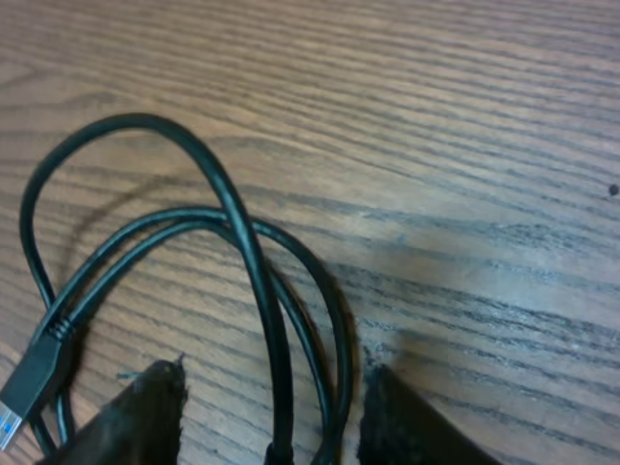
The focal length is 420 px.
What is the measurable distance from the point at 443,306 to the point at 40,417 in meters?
0.15

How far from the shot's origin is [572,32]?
5.52 inches

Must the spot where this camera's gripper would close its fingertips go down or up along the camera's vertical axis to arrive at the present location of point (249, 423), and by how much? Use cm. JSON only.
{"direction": "down", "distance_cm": 3.0}

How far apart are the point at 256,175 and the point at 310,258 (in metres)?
0.04

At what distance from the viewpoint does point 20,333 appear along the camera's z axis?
170 millimetres

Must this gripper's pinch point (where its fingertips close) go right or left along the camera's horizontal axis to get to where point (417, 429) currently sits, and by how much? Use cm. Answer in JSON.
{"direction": "right", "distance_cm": 2.4}

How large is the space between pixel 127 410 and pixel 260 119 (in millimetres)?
121

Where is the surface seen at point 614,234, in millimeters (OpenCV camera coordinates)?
(87, 1, 126)

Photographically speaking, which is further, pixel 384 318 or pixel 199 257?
pixel 199 257

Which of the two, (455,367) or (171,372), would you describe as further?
(455,367)

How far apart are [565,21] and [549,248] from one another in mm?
76

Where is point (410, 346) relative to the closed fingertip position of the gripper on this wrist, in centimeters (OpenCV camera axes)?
(3.8, 0.1, 3.9)

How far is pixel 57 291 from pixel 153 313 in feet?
0.16

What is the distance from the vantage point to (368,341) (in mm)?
137

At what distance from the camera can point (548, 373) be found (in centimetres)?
12.3

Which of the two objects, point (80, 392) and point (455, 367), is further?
point (80, 392)

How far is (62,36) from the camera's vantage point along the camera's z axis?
0.20m

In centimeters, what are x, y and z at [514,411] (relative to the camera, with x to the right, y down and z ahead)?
(5.8, 5.1, 12.3)

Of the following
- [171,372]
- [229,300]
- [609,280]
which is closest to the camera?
[171,372]

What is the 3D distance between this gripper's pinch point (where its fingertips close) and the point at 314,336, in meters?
0.05

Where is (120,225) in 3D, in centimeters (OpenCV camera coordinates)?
(-7.9, -0.3, 16.8)

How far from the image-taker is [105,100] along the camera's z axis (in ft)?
0.60

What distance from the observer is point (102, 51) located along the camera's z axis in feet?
0.62

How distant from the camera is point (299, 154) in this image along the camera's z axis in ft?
0.51

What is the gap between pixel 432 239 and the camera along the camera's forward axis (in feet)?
0.45

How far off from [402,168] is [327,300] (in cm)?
5.1

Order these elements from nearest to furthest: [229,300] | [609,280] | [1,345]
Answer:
[609,280], [229,300], [1,345]
